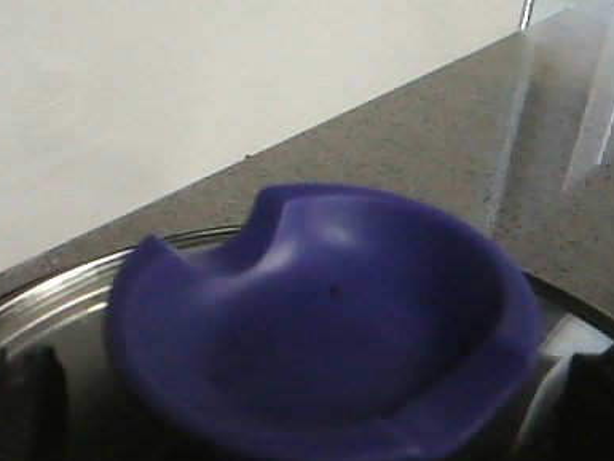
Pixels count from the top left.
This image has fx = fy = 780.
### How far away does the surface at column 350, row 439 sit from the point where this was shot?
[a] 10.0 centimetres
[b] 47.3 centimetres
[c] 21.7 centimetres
a

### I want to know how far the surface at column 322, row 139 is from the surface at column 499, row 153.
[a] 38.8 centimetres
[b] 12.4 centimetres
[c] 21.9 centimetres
b

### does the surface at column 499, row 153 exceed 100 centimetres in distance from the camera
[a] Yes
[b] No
b

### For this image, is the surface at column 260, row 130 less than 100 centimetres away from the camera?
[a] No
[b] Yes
b

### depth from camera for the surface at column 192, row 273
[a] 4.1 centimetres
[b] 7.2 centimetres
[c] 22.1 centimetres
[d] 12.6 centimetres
d

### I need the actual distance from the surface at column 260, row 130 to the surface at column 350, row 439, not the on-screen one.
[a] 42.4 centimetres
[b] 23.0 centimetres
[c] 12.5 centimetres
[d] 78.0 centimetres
a

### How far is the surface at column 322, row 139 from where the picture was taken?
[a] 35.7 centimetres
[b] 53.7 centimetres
b

